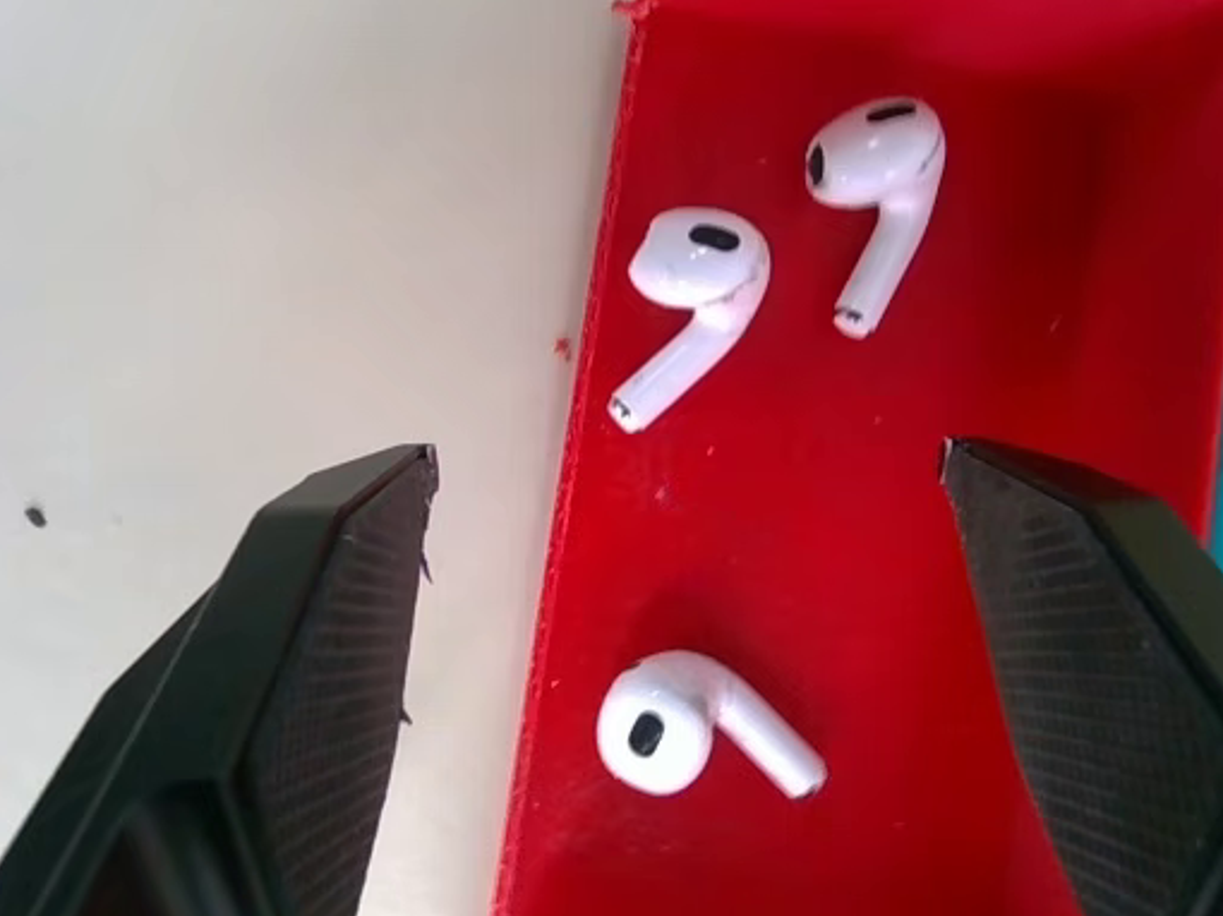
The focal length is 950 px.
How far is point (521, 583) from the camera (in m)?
0.181
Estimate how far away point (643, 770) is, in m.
0.170
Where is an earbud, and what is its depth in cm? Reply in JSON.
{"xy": [663, 708], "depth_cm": 17.1}
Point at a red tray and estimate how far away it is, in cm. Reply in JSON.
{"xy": [768, 533], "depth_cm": 18.5}
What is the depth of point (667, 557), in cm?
18.3
